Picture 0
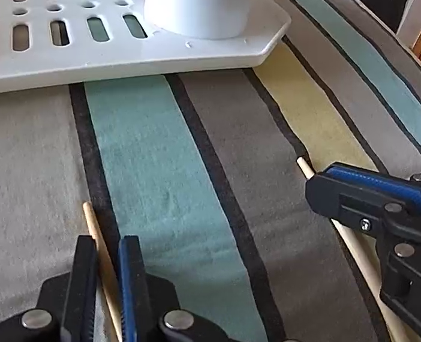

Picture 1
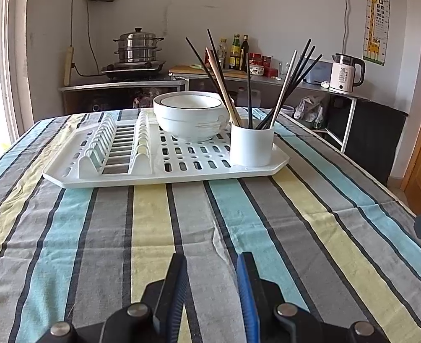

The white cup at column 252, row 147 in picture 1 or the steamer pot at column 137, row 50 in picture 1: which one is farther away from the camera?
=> The steamer pot.
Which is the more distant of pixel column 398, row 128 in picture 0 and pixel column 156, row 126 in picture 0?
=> My answer is pixel column 398, row 128 in picture 0.
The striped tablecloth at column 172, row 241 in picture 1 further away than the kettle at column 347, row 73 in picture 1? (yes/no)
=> No.
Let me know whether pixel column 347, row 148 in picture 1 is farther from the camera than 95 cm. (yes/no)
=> Yes.
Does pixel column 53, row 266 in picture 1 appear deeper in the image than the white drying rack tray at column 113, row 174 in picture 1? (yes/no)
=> No.
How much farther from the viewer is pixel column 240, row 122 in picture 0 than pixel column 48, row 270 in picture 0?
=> I'd say 7.2 cm.
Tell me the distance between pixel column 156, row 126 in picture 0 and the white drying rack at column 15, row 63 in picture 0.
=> roughly 7.9 cm
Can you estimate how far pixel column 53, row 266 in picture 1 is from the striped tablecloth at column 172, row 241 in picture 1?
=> The distance is about 12.8 cm.
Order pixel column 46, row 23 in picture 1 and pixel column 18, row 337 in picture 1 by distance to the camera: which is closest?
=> That would be pixel column 18, row 337 in picture 1.
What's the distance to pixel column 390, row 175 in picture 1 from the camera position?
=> Pixel column 390, row 175 in picture 1 sits about 187.0 cm away.
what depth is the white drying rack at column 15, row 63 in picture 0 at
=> Maybe 16.1 cm.
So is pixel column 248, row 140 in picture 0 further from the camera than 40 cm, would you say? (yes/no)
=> No.
